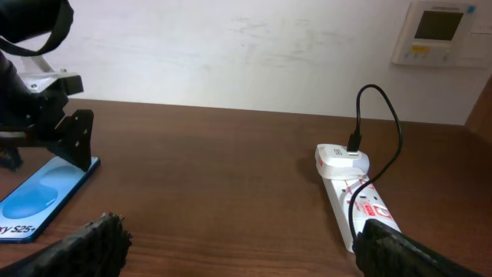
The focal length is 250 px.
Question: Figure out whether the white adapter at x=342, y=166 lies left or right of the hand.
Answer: right

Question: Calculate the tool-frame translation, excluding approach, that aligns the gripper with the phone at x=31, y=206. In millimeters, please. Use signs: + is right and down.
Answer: (-258, 130)

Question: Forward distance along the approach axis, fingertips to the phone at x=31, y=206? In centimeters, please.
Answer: 16.4

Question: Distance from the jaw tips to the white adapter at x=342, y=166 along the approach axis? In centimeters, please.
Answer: 22.8

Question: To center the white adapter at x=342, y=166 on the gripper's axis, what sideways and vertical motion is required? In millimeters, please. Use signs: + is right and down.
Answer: (136, 110)

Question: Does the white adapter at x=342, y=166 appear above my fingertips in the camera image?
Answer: yes

